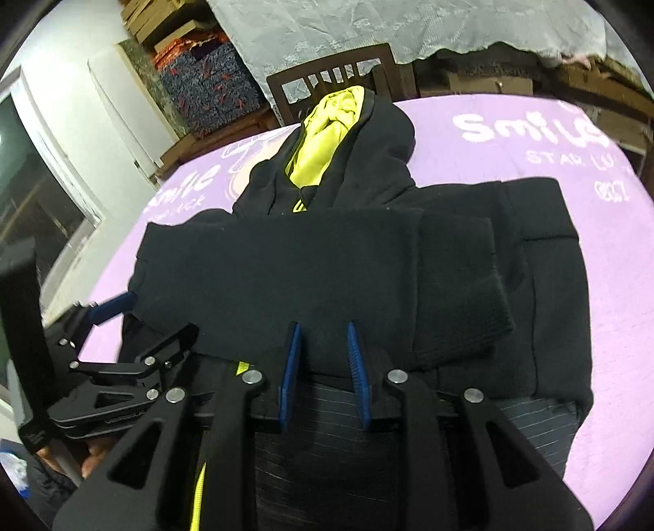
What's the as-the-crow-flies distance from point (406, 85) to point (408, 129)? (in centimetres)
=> 72.5 centimetres.
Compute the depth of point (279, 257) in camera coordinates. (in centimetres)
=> 15.7 centimetres.
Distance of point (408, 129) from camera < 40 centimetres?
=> Yes.
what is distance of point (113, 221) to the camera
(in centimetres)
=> 85.6 centimetres.
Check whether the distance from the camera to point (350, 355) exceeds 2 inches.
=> Yes.
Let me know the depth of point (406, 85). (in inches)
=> 27.2 inches.
